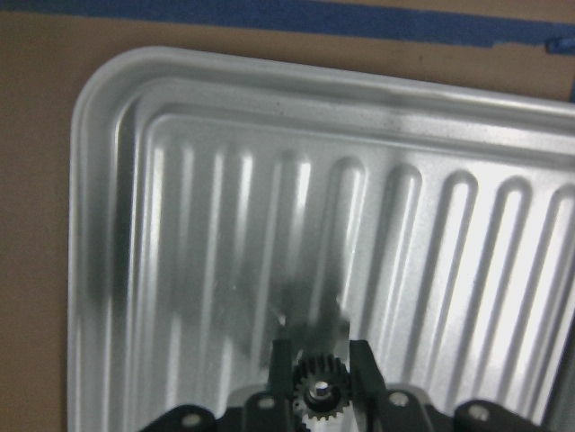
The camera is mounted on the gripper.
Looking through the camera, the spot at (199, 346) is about 160 mm away.
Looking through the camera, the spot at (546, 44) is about 141 mm away.
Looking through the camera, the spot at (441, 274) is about 157 mm away.
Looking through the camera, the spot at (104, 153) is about 140 mm away.
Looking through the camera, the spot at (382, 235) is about 153 mm away.
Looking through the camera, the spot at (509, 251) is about 155 mm away.
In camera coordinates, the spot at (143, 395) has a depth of 163 mm.
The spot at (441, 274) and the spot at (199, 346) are 96 mm apart.
